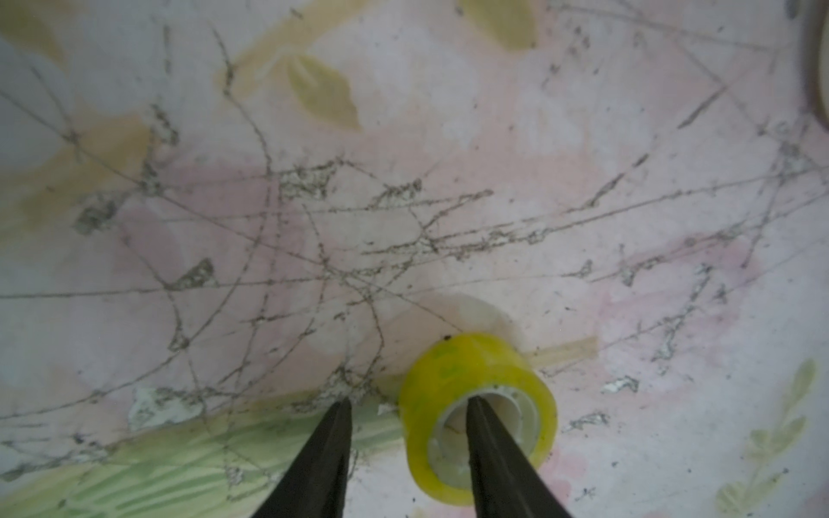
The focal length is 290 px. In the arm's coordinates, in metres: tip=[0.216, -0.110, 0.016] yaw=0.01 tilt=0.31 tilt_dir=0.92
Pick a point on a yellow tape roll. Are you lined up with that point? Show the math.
Yellow tape roll: pixel (470, 365)
Where the gripper would land: (410, 416)
Error right in the image: about 0.016 m
Error up in the image: about 0.022 m
Image right, in the arm's axes = (cos(yaw), sin(yaw)) = (cos(0.01), sin(0.01)) = (1.000, 0.010)
Image up, in the arm's axes = (-sin(yaw), cos(yaw)) = (-0.010, 1.000)
Move = error right * image right + error up * image up = 0.016 * (1.000, 0.010) + 0.022 * (-0.010, 1.000) = (0.016, 0.022) m
New position = tip + move = (0.216, -0.110) + (0.016, 0.022) = (0.232, -0.088) m
Distance to move = sqrt(0.016^2 + 0.022^2) = 0.027 m
Lined up (within 0.02 m)? 0.027 >= 0.02, so no
